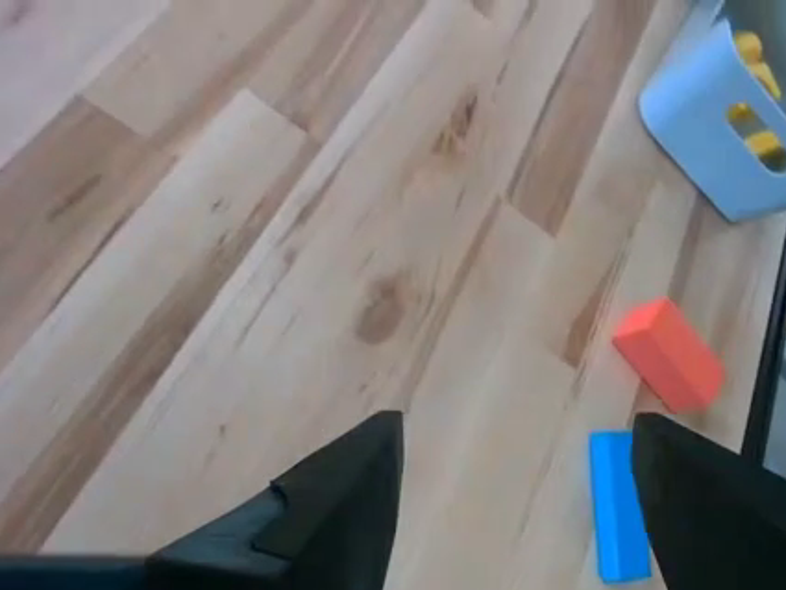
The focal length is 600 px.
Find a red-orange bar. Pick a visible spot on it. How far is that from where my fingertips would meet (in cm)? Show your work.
Where the fingertips would meet: at (529, 443), depth ≈ 11.0 cm
Red-orange bar: at (661, 344), depth ≈ 33.2 cm
Forward = object depth - fingertip depth = 33.2 - 11.0 = 22.2 cm
Right of the fingertips ≈ 9.4 cm
Down from the fingertips ≈ -1.5 cm
Distance = √(forward² + right² + down²) = √(22.2² + 9.4² + (-1.5)²) = 24.2 cm
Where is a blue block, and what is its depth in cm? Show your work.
Pixel: (624, 546)
Edges: (613, 431), (626, 582)
Span in pixels = √((626 - 613)² + (582 - 431)²) = 152 px
Actual span ≈ 7.6 cm
Depth = focal length · actual span / span in pixels = 600 · 7.6 / 152 = 30.0 cm
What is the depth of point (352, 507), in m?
0.072
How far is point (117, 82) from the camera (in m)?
0.250
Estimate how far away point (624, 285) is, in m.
0.369
